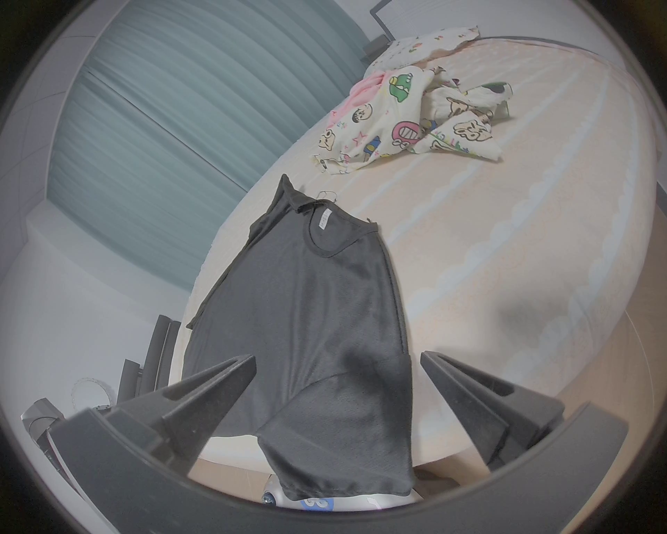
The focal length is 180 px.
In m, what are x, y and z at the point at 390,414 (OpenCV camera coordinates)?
(0.037, 0.095, 0.093)

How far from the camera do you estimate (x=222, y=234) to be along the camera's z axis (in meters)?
0.996

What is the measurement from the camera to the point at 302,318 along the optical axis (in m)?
0.196

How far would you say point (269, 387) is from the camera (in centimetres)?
16.9

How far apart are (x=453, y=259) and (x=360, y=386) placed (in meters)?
0.119

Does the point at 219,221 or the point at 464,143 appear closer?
the point at 464,143

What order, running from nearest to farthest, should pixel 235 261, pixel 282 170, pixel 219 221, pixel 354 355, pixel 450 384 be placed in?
pixel 450 384 < pixel 354 355 < pixel 235 261 < pixel 282 170 < pixel 219 221

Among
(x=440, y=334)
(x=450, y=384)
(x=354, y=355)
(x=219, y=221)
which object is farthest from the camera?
(x=219, y=221)

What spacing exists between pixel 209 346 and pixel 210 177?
158.7cm

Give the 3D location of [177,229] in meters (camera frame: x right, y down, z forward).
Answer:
(-1.653, -0.393, 1.507)

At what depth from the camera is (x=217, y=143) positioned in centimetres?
113.7

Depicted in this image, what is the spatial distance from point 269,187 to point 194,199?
1253 millimetres

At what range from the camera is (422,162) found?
20.2 cm

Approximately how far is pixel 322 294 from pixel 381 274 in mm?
71

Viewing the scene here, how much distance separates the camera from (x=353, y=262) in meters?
0.192

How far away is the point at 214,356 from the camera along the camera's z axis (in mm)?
303

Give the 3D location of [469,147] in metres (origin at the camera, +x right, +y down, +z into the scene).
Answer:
(0.145, -0.127, 0.141)

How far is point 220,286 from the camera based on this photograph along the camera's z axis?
47.4 centimetres

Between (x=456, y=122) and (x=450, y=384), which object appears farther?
(x=456, y=122)

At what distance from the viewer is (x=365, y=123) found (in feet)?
0.723

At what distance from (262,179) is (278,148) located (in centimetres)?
45.1

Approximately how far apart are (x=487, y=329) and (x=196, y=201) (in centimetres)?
203.1
